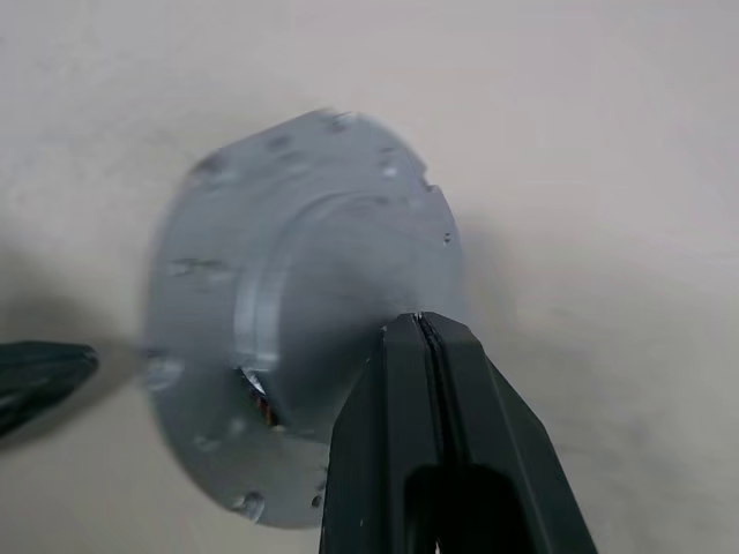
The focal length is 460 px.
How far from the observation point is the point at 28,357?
0.153 m

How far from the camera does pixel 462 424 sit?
0.061m

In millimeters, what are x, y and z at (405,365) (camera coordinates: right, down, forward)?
(7, 14, 70)

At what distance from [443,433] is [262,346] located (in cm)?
3.8

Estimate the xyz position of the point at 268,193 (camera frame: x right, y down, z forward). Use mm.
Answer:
(-19, -16, 90)

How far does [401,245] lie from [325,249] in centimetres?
2.0

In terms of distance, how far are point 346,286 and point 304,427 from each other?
0.029 metres

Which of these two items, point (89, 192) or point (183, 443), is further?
point (89, 192)

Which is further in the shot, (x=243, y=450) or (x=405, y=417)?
(x=243, y=450)

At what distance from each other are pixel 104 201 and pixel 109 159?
0.025 meters

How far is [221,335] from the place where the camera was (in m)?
0.084

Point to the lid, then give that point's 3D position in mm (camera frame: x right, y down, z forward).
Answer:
[306,313], at (-11, 7, 89)

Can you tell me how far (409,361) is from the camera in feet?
0.233

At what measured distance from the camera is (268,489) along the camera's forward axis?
9.0 centimetres

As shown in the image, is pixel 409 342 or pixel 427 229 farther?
pixel 427 229

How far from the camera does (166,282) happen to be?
8.1 cm

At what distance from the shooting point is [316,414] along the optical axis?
9.0 centimetres

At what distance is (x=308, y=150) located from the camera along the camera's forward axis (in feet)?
0.313
